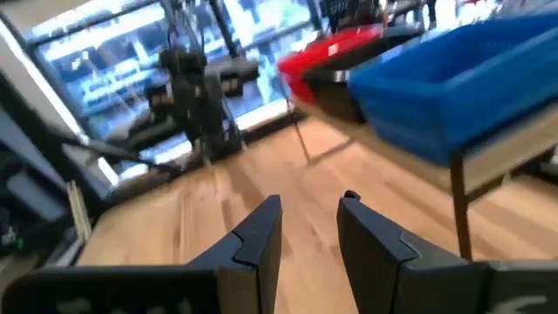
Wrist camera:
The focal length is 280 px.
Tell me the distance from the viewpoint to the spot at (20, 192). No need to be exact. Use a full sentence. The distance from the camera to the spot at (20, 192) comes out to 0.84 metres.
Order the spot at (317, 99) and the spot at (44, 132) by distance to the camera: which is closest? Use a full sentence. Between the spot at (317, 99) and the spot at (44, 132), the one more in the foreground is the spot at (317, 99).
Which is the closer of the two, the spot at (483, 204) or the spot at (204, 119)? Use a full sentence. Comparing the spot at (483, 204) and the spot at (204, 119), the smaller distance from the camera belongs to the spot at (483, 204).
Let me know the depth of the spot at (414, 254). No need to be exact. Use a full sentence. The camera is separated from the spot at (414, 254) by 0.06 metres.
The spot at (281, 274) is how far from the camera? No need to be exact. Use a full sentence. From the viewpoint of this photo, the spot at (281, 274) is 0.38 metres away.
